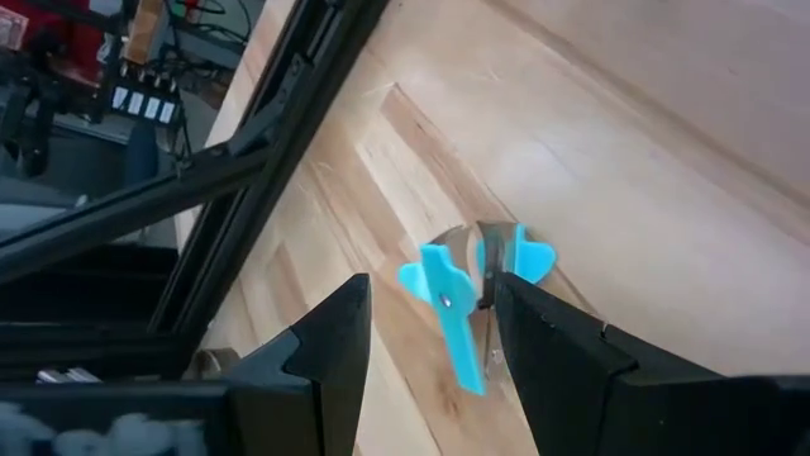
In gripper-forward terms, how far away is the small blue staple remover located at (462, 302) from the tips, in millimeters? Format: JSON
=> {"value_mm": 12}
